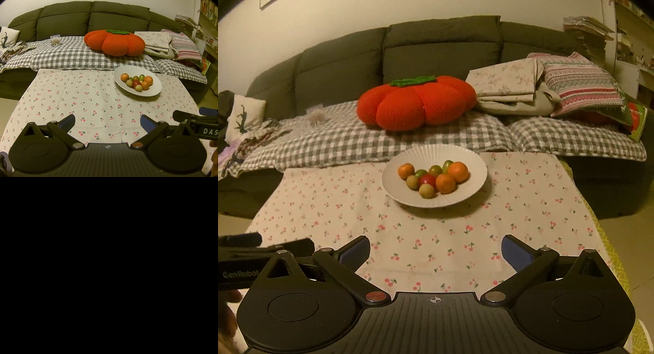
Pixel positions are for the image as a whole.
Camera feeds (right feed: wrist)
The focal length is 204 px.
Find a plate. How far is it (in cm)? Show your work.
Location: (471, 163)
Edge pixels: (382, 175), (487, 175)
Apparent size = 487 − 382 = 105 px
Real size ≈ 20.9 cm
Distance = focal length × real size / apparent size = 204 × 20.9 / 105 = 40.6 cm
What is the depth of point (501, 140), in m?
0.493
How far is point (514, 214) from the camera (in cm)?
34.4
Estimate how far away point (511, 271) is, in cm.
26.0
